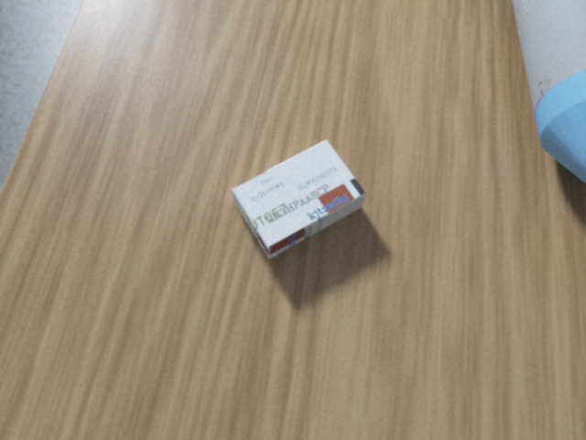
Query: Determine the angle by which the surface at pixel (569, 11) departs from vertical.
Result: about 46°
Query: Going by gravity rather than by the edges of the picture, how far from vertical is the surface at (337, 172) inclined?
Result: about 90°
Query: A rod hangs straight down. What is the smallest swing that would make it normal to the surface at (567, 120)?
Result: about 73°
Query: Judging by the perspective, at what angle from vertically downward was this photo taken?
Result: about 23°
